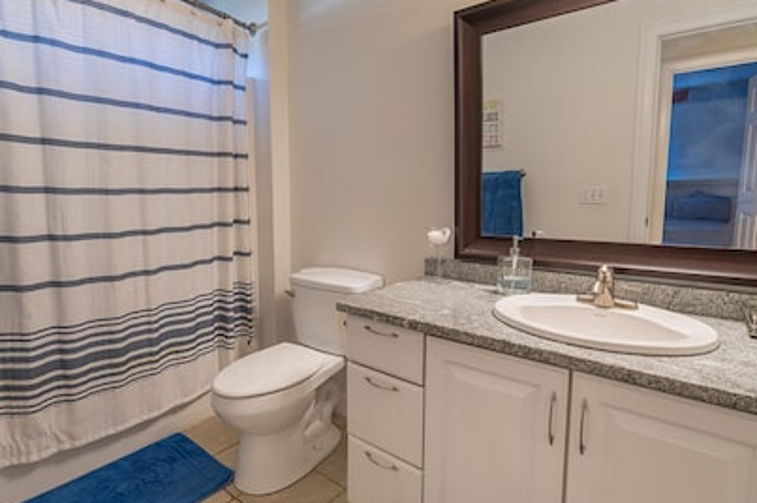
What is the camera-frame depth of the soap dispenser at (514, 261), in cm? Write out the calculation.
Edges: (517, 235), (513, 293)
Real span across the view ≈ 19.7 cm
Span in pixels = √((517 - 513)² + (293 - 235)²) = 58 px
Focal length ≈ 420 px
Distance = focal length × real span / span in pixels = 420 × 19.7 / 58 = 142.7 cm
